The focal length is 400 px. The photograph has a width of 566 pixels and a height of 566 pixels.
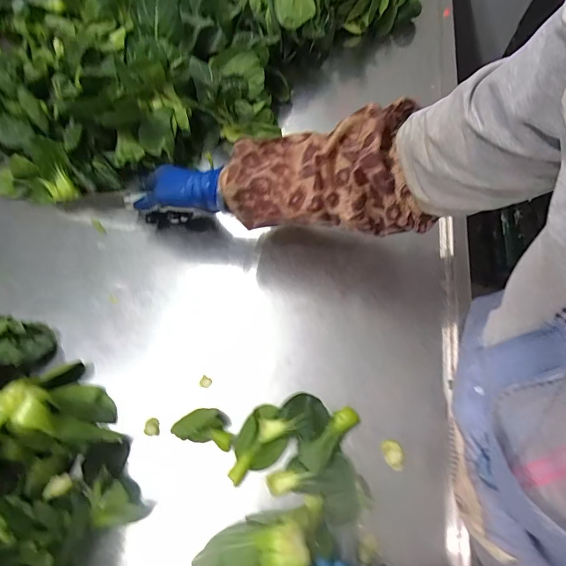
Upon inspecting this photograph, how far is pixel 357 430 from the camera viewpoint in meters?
0.437

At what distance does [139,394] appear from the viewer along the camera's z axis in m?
0.458

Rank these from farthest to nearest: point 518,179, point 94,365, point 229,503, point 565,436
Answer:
point 94,365
point 229,503
point 518,179
point 565,436

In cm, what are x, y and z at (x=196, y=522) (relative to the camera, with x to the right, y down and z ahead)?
(-9.0, 24.8, 41.3)

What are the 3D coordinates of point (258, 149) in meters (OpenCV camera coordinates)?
(-0.027, -0.144, 0.429)

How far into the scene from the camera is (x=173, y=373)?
0.466 m

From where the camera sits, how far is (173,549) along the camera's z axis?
0.409 metres

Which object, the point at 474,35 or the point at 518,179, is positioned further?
the point at 474,35

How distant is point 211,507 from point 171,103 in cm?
50.4

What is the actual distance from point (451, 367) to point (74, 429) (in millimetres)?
416

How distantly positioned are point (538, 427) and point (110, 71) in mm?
590

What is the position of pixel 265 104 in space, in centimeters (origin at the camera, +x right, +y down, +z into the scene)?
(-2.6, -25.7, 57.7)

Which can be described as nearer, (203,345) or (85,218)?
(203,345)

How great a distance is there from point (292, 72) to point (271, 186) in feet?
1.142

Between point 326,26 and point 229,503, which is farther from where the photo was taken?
point 326,26

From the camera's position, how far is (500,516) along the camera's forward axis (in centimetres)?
31.6

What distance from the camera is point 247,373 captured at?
0.466m

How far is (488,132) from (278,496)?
37.7 centimetres

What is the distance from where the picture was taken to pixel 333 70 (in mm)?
702

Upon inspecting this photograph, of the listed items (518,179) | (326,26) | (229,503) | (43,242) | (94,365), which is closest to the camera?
(518,179)

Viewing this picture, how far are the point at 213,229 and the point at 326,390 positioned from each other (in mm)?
265

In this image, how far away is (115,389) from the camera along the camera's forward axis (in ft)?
1.511

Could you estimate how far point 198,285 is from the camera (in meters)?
0.517
